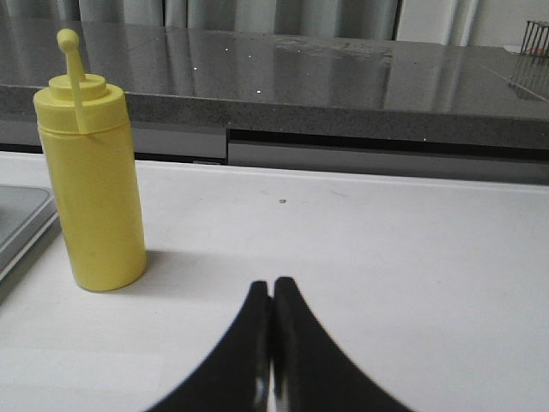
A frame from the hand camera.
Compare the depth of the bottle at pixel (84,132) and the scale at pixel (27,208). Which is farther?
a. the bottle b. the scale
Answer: b
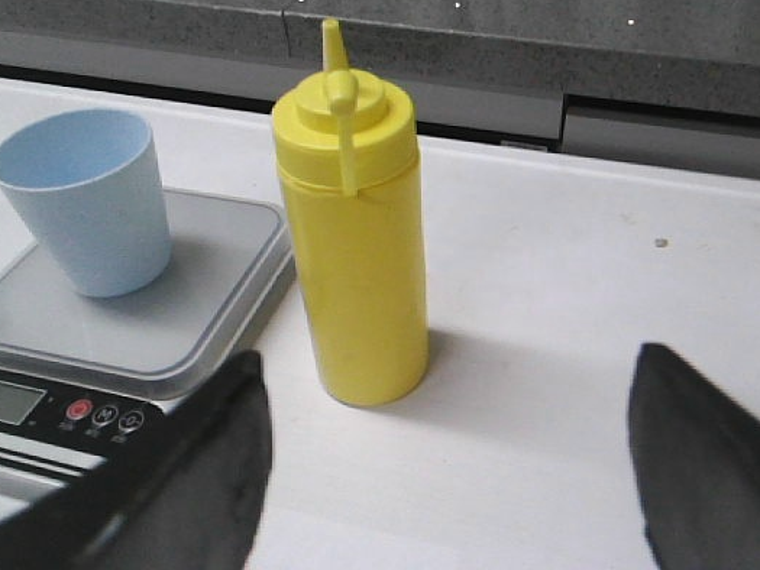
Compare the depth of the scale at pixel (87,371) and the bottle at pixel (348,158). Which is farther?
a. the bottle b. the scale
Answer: b
